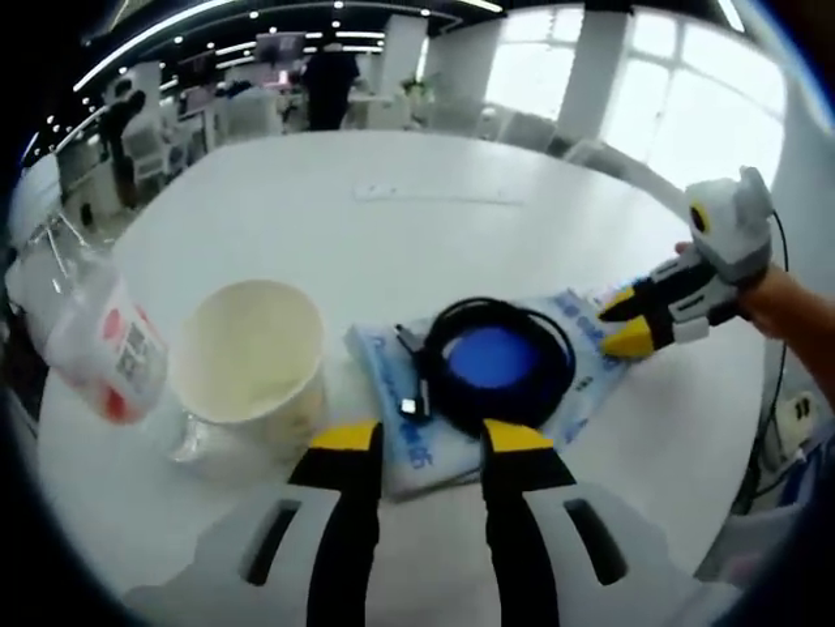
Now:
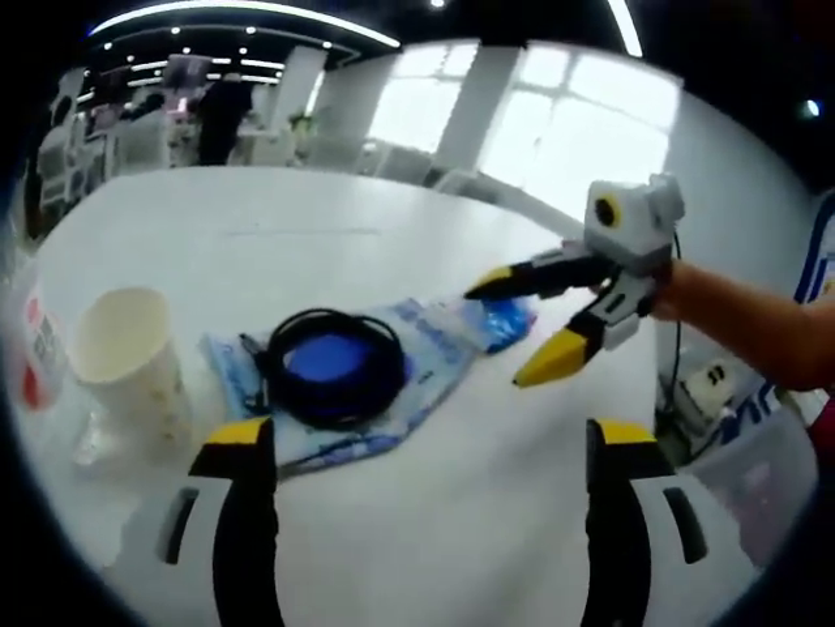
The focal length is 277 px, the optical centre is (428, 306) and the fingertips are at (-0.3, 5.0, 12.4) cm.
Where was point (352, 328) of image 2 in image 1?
[517, 322]
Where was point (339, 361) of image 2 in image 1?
[506, 361]
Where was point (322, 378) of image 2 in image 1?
[491, 383]
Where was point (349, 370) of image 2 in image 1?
[518, 375]
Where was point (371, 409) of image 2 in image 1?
[536, 420]
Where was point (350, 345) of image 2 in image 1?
[516, 342]
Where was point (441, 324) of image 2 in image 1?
[600, 323]
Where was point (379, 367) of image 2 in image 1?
[548, 371]
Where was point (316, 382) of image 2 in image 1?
[484, 388]
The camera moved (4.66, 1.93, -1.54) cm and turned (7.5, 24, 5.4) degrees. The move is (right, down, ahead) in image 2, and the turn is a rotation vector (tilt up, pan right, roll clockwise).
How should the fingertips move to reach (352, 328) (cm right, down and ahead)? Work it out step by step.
In image 1: (517, 322)
Lens distortion: too large to triangulate
Depth ≈ 23.2 cm
Right of the camera = (x - centre x) * depth / focal length = (352 - 428) * 23.2 / 277 = -6.4 cm
Down from the camera = (y - centre y) * depth / focal length = (328 - 306) * 23.2 / 277 = 1.8 cm
Offset = (right, down, depth) - fingertips = (-6.4, 1.8, 23.2) - (-0.3, 5.0, 12.4) = (-6.1, -3.2, 10.8) cm
Between the fingers? no
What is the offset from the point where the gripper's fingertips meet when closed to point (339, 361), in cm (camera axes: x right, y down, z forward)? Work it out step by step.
In image 1: (506, 361)
Lens distortion: too large to triangulate
Depth ≈ 20.2 cm
Right of the camera ≈ -6.8 cm
Down from the camera ≈ 4.2 cm
Offset = (right, down, depth) - fingertips = (-6.8, 4.2, 20.2) - (-0.3, 5.0, 12.4) = (-6.5, -0.8, 7.8) cm
Between the fingers? no
